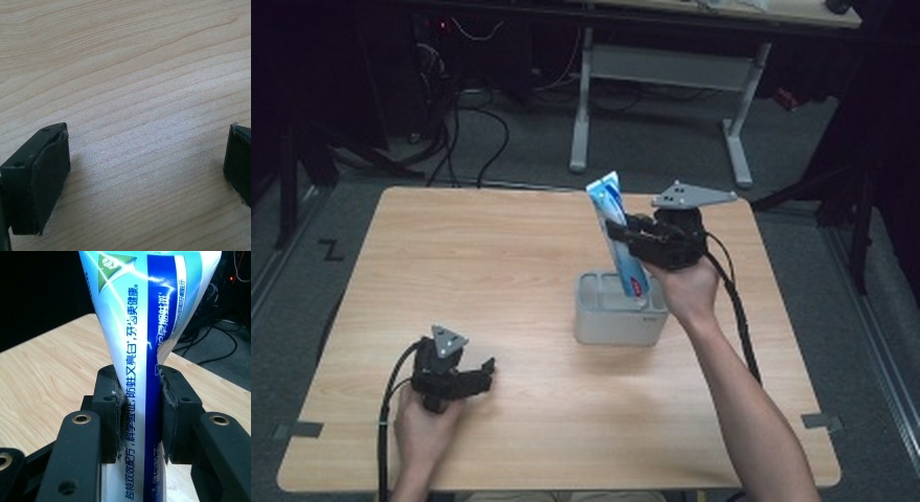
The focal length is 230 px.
Measured from the camera, the farther of the tube at (143,351) and the spot at (222,448) is the tube at (143,351).
Of the spot at (125,363) and the spot at (22,420), the lower depth value goes to the spot at (125,363).
The distance between the lens and the spot at (234,456) is 5.8 centimeters.
Of the spot at (146,412) and the spot at (21,270), the one with the larger depth is the spot at (21,270).
The range from the camera to the spot at (200,277) is 8.1 centimeters.
